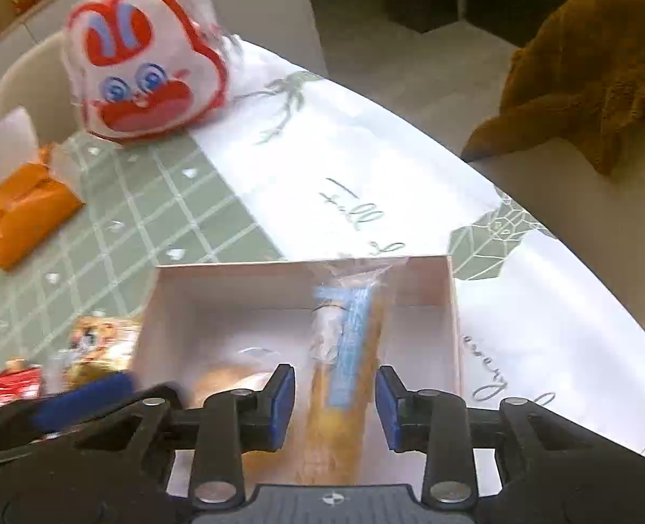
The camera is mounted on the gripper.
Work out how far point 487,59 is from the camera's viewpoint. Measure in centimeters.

168.2 cm

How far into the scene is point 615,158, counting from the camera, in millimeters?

434 mm

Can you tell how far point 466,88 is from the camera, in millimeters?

1589 mm

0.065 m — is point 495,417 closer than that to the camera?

no

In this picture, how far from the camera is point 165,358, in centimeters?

26.2 cm

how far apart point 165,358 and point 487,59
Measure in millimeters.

2007 mm

